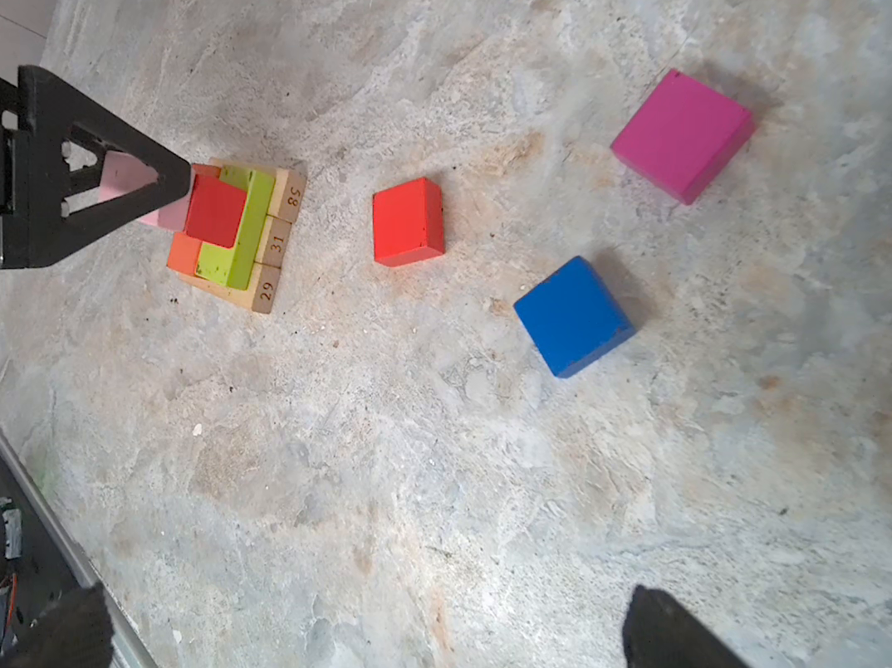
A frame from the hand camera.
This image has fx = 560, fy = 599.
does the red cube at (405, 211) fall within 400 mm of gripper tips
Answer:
yes
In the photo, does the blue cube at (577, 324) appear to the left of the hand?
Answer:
no
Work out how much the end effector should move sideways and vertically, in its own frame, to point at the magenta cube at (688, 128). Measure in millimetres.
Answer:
108 to the right, 54 up
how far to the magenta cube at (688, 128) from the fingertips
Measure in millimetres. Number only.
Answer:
172
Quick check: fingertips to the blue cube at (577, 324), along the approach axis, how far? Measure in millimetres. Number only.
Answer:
108
